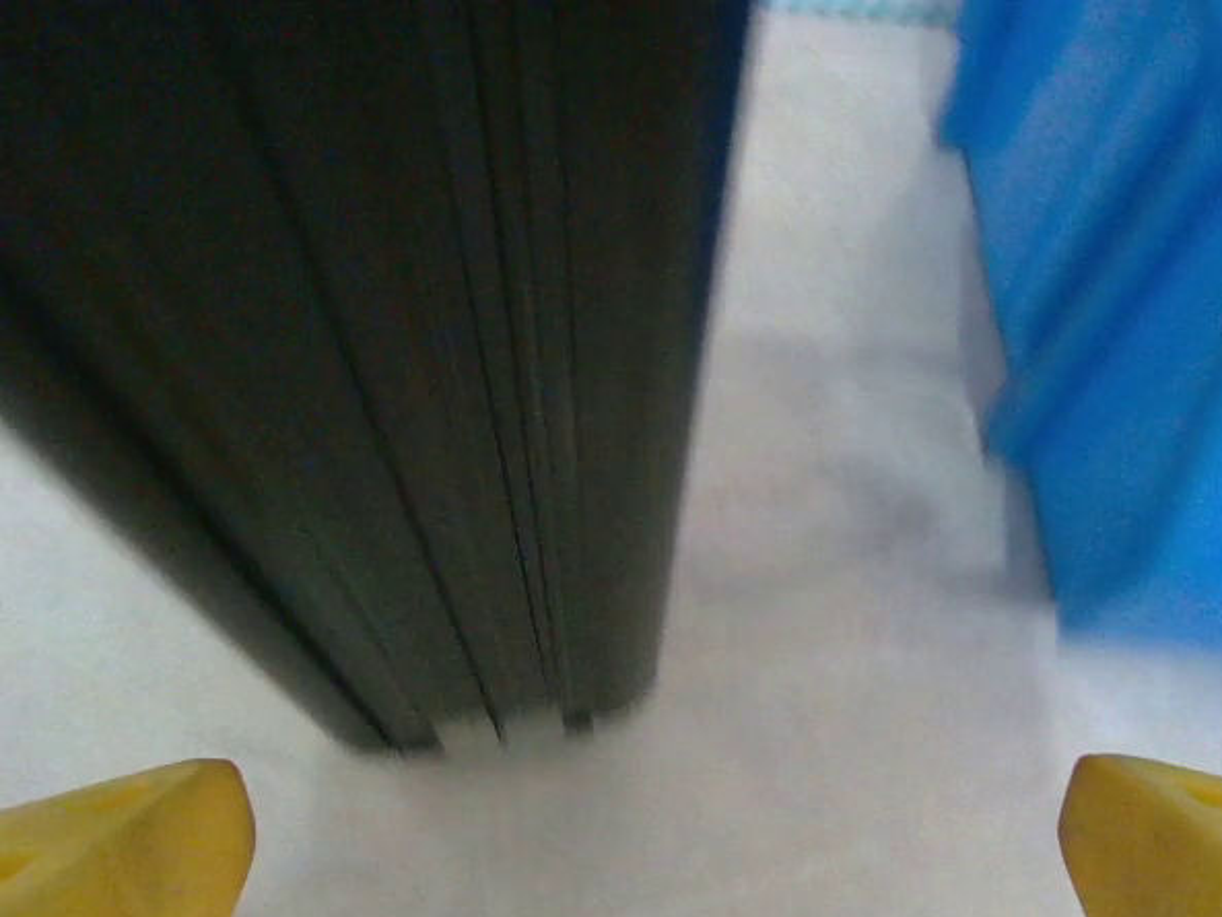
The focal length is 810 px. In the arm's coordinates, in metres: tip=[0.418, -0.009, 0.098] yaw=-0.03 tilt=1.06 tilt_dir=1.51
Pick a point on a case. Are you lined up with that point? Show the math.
Case: pixel (371, 351)
Going straight down, the gripper lands at: (627, 905)
Gap right in the image ~ -0.030 m
Gap up in the image ~ 0.034 m
Image right, in the arm's axes = (cos(yaw), sin(yaw)) = (cos(-0.03), sin(-0.03)) = (1.000, -0.030)
Image up, in the arm's axes = (-sin(yaw), cos(yaw)) = (0.030, 1.000)
Move = gap right * image right + gap up * image up = -0.030 * (1.000, -0.030) + 0.034 * (0.030, 1.000) = (-0.029, 0.035) m
New position = tip + move = (0.418, -0.009) + (-0.029, 0.035) = (0.389, 0.026) m
Length of the move = sqrt((-0.029)**2 + 0.035**2) = 0.045 m
Lined up (within 0.02 m)? 0.045 >= 0.02, so no
